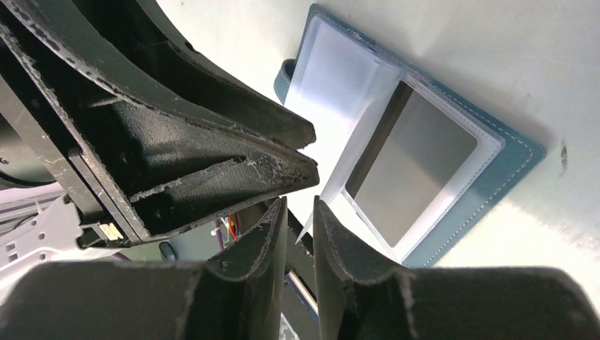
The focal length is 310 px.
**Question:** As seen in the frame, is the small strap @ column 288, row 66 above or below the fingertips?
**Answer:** In the frame, the small strap @ column 288, row 66 is above the fingertips.

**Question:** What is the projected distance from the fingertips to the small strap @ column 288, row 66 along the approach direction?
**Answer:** I'd say 11.9 cm.

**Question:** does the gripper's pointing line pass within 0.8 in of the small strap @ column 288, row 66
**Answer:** Yes

